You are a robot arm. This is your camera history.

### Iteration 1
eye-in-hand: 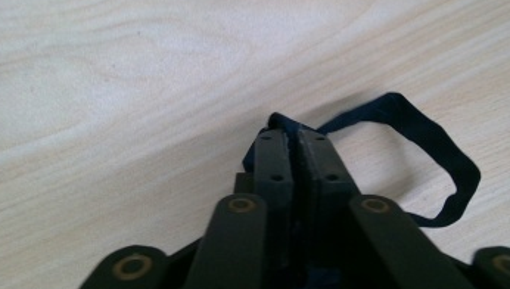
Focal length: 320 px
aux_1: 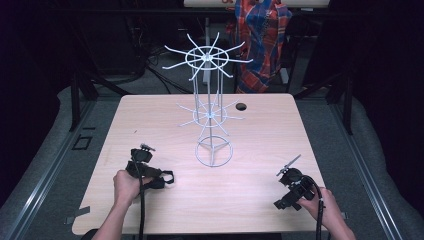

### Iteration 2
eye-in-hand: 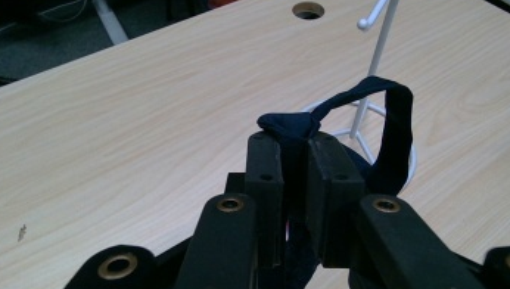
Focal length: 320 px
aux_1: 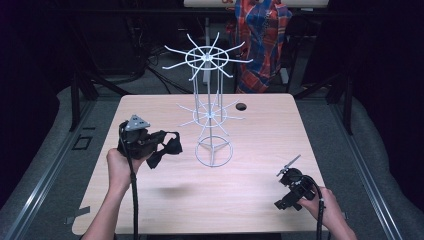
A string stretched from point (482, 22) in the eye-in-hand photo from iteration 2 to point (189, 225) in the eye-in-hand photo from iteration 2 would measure 512 mm.
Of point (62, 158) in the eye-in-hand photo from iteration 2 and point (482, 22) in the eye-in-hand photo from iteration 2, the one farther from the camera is point (482, 22) in the eye-in-hand photo from iteration 2.
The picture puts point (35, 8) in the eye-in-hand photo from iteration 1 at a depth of 123 mm.
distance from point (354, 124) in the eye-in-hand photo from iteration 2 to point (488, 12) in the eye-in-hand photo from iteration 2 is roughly 359 mm
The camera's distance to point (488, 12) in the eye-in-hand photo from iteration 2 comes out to 489 mm.
